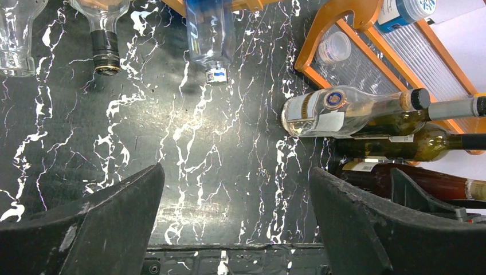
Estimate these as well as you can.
If y counts upward from the bottom of the image, does max(y of the black cap @ <104, 37>, y of the wine bottle @ <331, 112>) equal the y of the black cap @ <104, 37>?
(A) yes
(B) no
(A) yes
When pixel columns are numbered from the left, which object has the smaller column index, the wine bottle @ <331, 112> or the black cap @ <104, 37>?
(A) the black cap
(B) the wine bottle
(A) the black cap
Tap the wine bottle @ <331, 112> on its side farthest from the black cap @ <104, 37>. Does it scoot left or right as the camera sees it?
(A) right
(B) left
(B) left
